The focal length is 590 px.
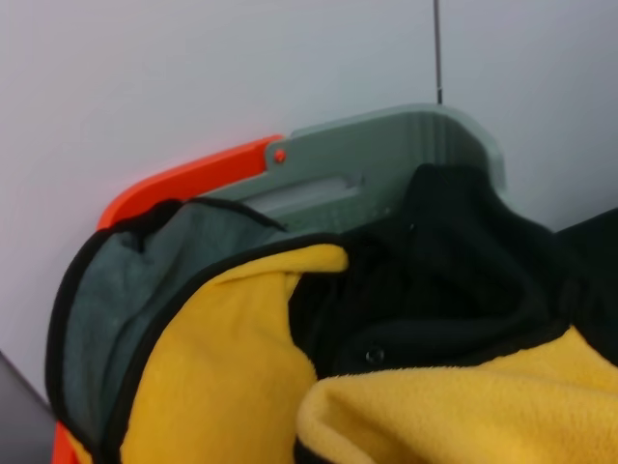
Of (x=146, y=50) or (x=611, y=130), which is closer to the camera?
(x=146, y=50)

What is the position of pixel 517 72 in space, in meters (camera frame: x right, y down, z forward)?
(0.161, -0.123, 0.447)

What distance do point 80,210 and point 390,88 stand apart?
0.726ft

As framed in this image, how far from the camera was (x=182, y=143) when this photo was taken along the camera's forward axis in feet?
1.223

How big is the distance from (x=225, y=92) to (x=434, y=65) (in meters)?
0.150

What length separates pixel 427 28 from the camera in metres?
0.390

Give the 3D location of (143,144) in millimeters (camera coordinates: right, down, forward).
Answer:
(-98, -56, 363)

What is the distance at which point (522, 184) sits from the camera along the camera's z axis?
0.530 m

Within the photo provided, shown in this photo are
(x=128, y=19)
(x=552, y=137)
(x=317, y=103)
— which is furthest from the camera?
(x=552, y=137)

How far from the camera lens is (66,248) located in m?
0.393

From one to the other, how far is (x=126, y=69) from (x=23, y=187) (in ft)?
0.314

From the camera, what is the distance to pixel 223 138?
1.253 feet

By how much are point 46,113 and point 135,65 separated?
2.21 inches

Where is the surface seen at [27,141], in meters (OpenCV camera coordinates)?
(-0.156, -0.053, 0.337)

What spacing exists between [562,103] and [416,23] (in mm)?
175

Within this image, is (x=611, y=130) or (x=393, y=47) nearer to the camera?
(x=393, y=47)

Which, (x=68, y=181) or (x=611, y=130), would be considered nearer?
(x=68, y=181)

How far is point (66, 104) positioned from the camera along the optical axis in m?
0.331

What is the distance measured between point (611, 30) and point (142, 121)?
0.363 meters

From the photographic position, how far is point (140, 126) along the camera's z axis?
35.5 centimetres

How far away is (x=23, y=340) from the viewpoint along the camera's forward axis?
0.429 meters

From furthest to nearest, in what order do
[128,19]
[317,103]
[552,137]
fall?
[552,137] → [317,103] → [128,19]

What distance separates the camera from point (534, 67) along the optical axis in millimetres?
450
